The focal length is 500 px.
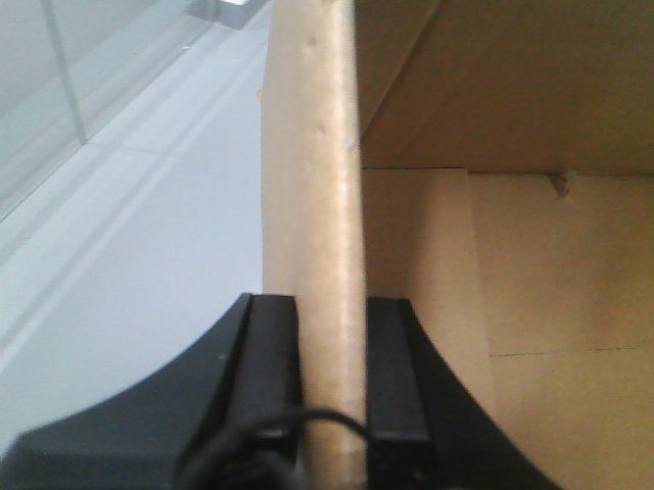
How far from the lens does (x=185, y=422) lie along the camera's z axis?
0.067m

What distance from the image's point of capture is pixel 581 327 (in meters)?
0.346

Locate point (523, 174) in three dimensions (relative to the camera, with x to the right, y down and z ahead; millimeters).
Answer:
(153, -34, 376)

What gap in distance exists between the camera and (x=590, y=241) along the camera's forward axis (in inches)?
14.37

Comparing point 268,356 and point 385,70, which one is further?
point 385,70

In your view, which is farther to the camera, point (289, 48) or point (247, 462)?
point (289, 48)

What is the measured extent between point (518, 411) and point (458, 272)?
3.68 inches

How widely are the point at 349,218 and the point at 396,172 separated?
0.852 ft

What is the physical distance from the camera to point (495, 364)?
0.325m

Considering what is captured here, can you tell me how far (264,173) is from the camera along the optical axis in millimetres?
241

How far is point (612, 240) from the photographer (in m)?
0.367

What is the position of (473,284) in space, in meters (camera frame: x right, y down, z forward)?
(0.104, 0.043, 0.337)

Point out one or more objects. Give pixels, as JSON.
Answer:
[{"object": "glass panel", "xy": [61, 92]}]

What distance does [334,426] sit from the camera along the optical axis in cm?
8.1

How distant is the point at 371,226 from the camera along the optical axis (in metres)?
0.329

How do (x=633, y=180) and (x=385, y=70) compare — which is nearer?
(x=385, y=70)

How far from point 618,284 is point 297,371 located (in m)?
0.345

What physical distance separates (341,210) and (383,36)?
4.88 inches
